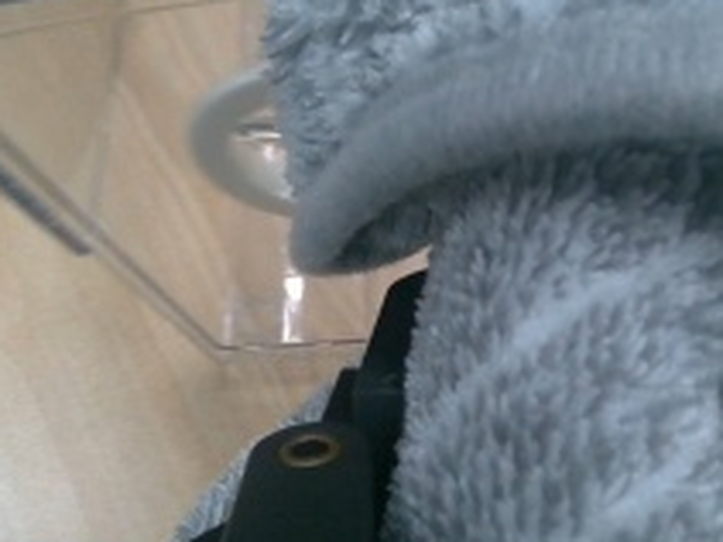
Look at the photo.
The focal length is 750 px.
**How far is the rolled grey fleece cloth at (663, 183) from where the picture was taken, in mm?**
Close to 61 millimetres.

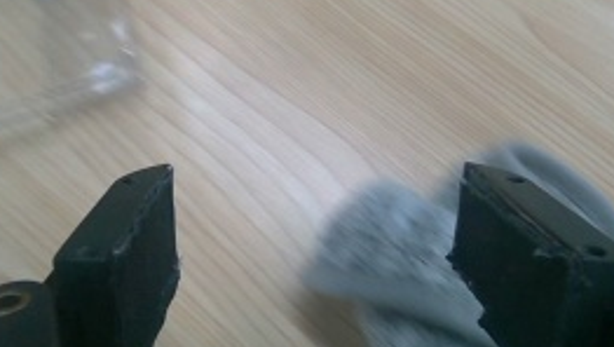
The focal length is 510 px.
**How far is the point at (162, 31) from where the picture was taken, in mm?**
Close to 234 millimetres.

